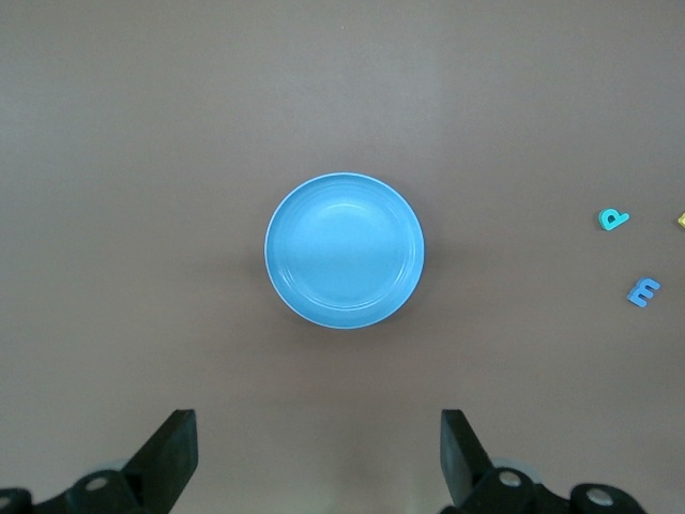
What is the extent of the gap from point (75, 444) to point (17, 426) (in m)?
0.086

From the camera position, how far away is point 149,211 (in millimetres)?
528

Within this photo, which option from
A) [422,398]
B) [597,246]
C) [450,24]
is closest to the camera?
[450,24]

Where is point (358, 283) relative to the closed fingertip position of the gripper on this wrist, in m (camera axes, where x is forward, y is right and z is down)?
(0.370, 0.026, -0.035)

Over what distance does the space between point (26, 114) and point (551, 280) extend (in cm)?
69.2

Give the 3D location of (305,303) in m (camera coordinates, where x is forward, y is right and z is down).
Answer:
(0.534, -0.052, 0.054)

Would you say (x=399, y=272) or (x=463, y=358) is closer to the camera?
(x=399, y=272)

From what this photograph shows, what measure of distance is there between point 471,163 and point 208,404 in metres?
0.483

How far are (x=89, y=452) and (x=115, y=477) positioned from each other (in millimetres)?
638

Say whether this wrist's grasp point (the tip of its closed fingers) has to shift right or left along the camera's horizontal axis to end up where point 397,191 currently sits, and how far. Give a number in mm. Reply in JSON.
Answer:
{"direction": "right", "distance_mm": 75}

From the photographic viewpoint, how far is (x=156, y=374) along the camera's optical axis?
0.579m

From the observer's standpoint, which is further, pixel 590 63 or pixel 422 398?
pixel 422 398

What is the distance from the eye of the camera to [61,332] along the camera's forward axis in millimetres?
569

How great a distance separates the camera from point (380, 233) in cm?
52.2

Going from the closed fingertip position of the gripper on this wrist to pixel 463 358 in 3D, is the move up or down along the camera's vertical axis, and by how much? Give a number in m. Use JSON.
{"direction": "down", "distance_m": 0.069}

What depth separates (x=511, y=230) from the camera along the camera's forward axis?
0.524m

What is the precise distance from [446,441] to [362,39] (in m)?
0.462

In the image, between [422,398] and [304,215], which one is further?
[422,398]

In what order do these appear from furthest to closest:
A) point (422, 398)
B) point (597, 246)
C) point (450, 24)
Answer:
point (422, 398), point (597, 246), point (450, 24)

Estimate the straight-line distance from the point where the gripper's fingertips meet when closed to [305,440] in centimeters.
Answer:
47.8

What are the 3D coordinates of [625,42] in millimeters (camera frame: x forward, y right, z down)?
(473, 321, -252)

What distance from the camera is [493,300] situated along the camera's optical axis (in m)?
0.544

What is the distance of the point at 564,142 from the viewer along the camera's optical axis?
1.637ft

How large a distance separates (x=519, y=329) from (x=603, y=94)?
11.95 inches

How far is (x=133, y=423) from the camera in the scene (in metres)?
0.597

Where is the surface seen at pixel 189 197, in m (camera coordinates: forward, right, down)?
(0.523, -0.197, -0.081)

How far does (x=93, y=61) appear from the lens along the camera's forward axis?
0.491 meters
